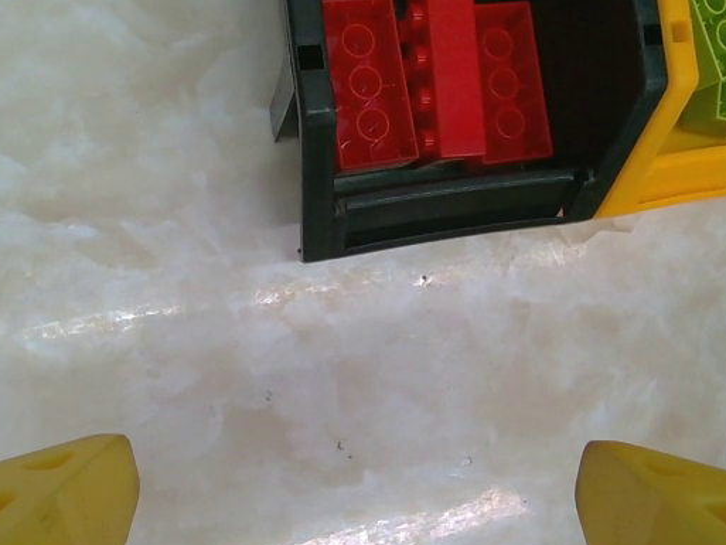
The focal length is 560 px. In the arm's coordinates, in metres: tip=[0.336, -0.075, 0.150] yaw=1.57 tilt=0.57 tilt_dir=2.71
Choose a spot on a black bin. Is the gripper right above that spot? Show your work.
Black bin: at (454, 203)
Where the gripper would land: (270, 366)
Error right in the picture ~ 0.061 m
Error up in the picture ~ 0.063 m
Picture right, in the arm's axes = (cos(yaw), sin(yaw)) = (cos(1.57), sin(1.57)) = (0.001, 1.000)
Picture up, in the arm's axes = (-sin(yaw), cos(yaw)) = (-1.000, 0.001)
Move = error right * picture right + error up * picture up = 0.061 * (0.001, 1.000) + 0.063 * (-1.000, 0.001) = (-0.063, 0.061) m
Goal = tip + move = (0.336, -0.075) + (-0.063, 0.061) = (0.273, -0.014) m
Length of the move = sqrt((-0.063)**2 + 0.061**2) = 0.088 m
Lined up (within 0.02 m)? 0.088 >= 0.02, so no
